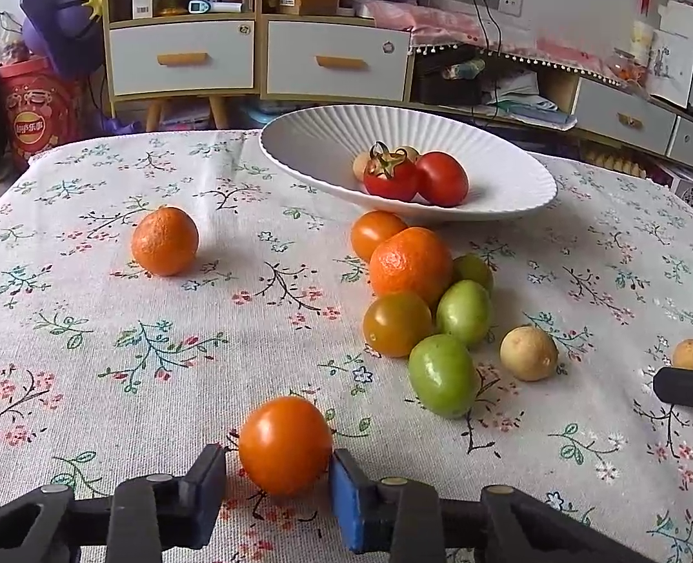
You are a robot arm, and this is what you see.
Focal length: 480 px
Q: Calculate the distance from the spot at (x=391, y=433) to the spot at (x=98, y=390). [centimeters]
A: 12.0 cm
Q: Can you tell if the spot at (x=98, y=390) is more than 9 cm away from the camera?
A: yes
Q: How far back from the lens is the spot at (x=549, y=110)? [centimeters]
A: 127.1 cm
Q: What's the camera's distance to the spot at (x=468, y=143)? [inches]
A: 15.3 in
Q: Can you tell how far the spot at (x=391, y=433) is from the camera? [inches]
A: 7.0 in
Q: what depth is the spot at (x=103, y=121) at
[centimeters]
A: 119.1 cm
